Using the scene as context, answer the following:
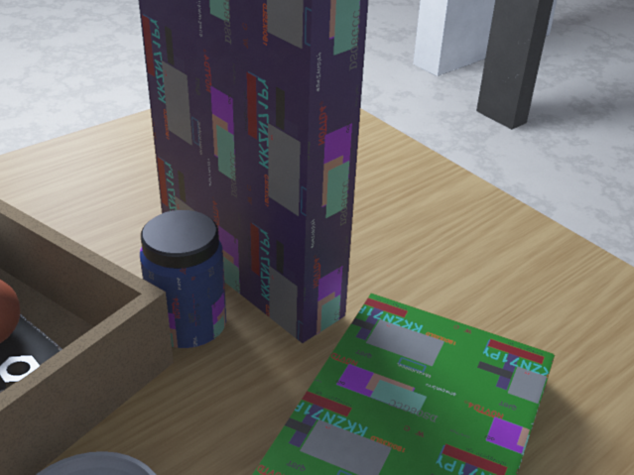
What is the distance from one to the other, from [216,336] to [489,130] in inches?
69.97

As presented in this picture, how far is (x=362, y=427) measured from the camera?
1.773 feet

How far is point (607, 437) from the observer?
57.7cm

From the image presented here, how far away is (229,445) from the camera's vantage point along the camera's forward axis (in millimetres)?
564

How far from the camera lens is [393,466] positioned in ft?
1.691

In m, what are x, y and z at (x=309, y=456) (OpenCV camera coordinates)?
(-0.005, 0.146, 0.520)

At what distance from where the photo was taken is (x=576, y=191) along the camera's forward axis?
6.644 feet

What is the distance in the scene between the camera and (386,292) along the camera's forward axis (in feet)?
2.304

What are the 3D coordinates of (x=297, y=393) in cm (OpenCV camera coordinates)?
(-1.5, 12.1, 60.5)

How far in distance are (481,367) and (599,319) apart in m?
0.158

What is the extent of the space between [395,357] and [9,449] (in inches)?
10.79

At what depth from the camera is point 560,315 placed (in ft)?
2.242

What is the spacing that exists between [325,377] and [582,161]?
5.800 ft

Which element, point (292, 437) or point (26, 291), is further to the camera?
point (26, 291)

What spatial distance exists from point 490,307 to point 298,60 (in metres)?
0.306

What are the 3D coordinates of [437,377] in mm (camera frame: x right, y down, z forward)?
(90, 105, 580)

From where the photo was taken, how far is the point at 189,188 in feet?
2.244

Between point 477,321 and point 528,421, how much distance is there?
5.49 inches

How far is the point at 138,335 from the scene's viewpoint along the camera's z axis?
1.888 feet
